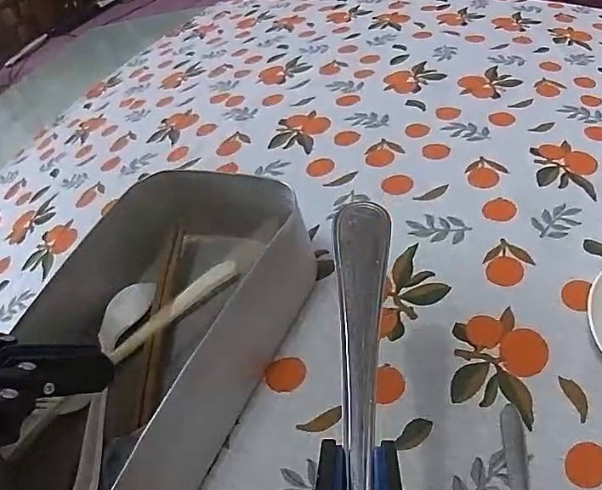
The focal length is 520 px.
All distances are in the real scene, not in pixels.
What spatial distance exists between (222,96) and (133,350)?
314 mm

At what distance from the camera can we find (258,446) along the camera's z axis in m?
0.231

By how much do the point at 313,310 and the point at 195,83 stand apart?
0.375 m

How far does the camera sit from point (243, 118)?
0.465 meters

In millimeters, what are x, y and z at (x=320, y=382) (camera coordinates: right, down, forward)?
(9, 66, 248)

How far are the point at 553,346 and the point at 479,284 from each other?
0.177 feet

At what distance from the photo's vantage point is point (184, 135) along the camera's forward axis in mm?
474

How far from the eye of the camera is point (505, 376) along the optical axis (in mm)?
224

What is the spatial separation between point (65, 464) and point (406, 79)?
0.404 metres

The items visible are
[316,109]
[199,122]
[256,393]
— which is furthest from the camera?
[199,122]

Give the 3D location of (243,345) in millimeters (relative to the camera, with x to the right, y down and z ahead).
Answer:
(-27, 46, 238)

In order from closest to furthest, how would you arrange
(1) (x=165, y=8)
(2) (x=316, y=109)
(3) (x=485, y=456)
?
1. (3) (x=485, y=456)
2. (2) (x=316, y=109)
3. (1) (x=165, y=8)

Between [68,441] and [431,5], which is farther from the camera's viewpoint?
[431,5]

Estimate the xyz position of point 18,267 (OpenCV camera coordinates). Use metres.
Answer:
(-0.240, 0.010, 0.398)

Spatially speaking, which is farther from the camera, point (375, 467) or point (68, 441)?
point (68, 441)

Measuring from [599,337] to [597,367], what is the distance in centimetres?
1.4

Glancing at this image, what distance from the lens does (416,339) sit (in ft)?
0.827

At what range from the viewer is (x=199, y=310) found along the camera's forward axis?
29.9 cm

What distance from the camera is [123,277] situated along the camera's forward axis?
1.058 ft

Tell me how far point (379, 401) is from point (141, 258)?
18.5cm

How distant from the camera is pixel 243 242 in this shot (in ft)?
1.076

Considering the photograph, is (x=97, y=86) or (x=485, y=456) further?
(x=97, y=86)

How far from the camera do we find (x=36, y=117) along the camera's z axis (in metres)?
0.662
